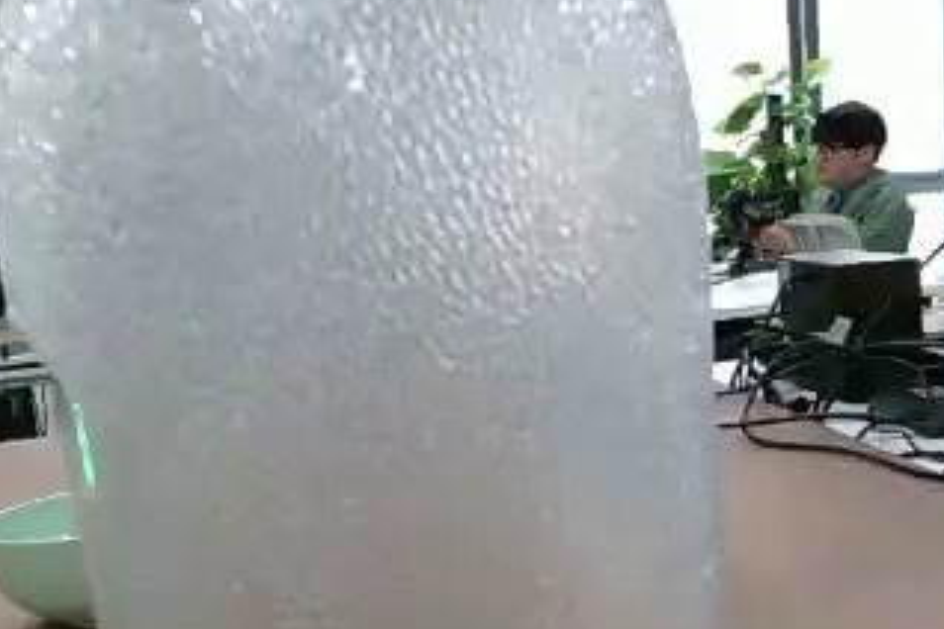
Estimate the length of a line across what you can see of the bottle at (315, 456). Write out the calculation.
Physical size ≈ 7.3 cm
Edges: (75, 472), (712, 430)
Size in pixels = √((712 - 75)² + (472 - 430)²) = 638 px
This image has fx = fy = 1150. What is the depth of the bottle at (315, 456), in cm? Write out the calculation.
Distance from the camera = focal length · physical size / size in pixels = 1150 · 7.3 / 638 = 13.2 cm
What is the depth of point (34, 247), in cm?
12.0
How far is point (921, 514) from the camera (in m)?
0.658
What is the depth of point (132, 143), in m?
0.113
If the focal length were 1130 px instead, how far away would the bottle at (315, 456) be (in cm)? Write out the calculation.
Distance from the camera = focal length · physical size / size in pixels = 1130 · 7.3 / 638 = 12.9 cm
